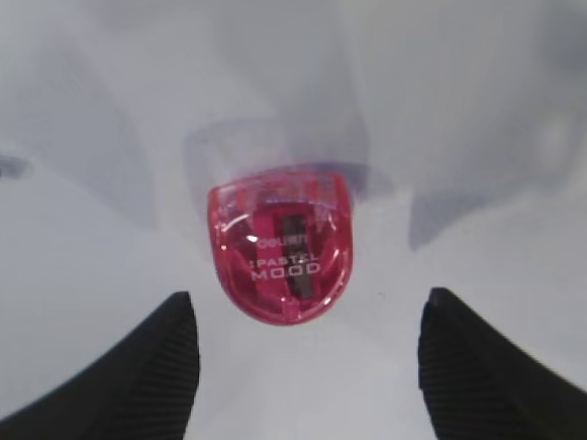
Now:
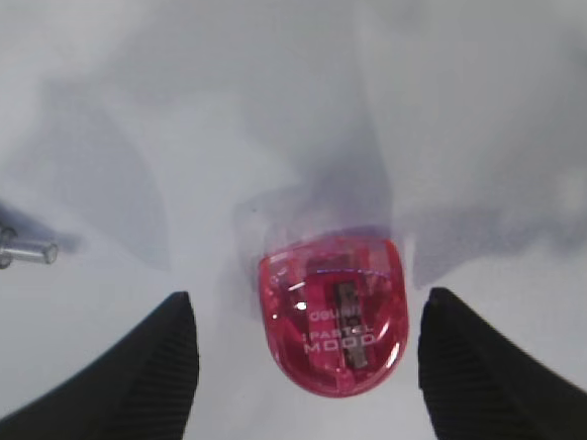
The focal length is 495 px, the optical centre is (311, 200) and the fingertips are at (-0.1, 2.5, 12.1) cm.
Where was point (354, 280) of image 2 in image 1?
[302, 211]
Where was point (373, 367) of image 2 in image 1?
[318, 296]
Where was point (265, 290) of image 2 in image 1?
[214, 221]
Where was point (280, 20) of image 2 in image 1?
out of view
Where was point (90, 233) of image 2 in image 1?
[36, 157]
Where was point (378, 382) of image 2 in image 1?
[323, 310]
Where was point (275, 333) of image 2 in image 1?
[223, 262]
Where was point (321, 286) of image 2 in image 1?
[270, 216]
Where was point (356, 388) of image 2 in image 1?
[302, 316]
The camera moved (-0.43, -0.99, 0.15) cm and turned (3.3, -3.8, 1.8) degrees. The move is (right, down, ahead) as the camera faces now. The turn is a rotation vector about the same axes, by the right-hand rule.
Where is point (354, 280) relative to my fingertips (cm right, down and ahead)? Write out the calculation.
Same point in image 1: (302, 211)
Lens distortion: small
Corrected for the turn = (302, 211) rotated by (-3.3, 3.8, -1.8) degrees = (336, 239)
Disparity in y = 239 - 280 = -41 px
Pixels from centre = 239 - 200 = 39 px
Depth = (focal length * move down - pixels from centre * move ahead) / disparity = (495 * (-0.99) - 39 * 0.15) / (-41) = (-490.05 - 5.85) / (-41) = -495.9 / (-41) = 12.1 cm
Right of the camera = (x - centre x) * depth / focal length = (354 - 311) * 12.1 / 495 = 1.1 cm
Down from the camera = (y - centre y) * depth / focal length = (280 - 200) * 12.1 / 495 = 2.0 cm
Offset = (right, down, depth) - fingertips = (1.1, 2.0, 12.1) - (-0.1, 2.5, 12.1) = (1.2, -0.5, 0.0) cm
Between the fingers? yes
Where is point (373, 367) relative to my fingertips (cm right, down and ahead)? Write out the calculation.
Same point in image 1: (318, 296)
Lens distortion: small
Corrected for the turn = (318, 296) rotated by (-3.3, 3.8, -1.8) degrees = (355, 326)
Disparity in y = 326 - 367 = -41 px
Pixels from centre = 326 - 200 = 126 px
Depth = (focal length * move down - pixels from centre * move ahead) / disparity = (495 * (-0.99) - 126 * 0.15) / (-41) = (-490.05 - 18.9) / (-41) = -508.95 / (-41) = 12.4 cm
Right of the camera = (x - centre x) * depth / focal length = (373 - 311) * 12.4 / 495 = 1.6 cm
Down from the camera = (y - centre y) * depth / focal length = (367 - 200) * 12.4 / 495 = 4.2 cm
Offset = (right, down, depth) - fingertips = (1.6, 4.2, 12.4) - (-0.1, 2.5, 12.1) = (1.7, 1.7, 0.3) cm
Between the fingers? maybe
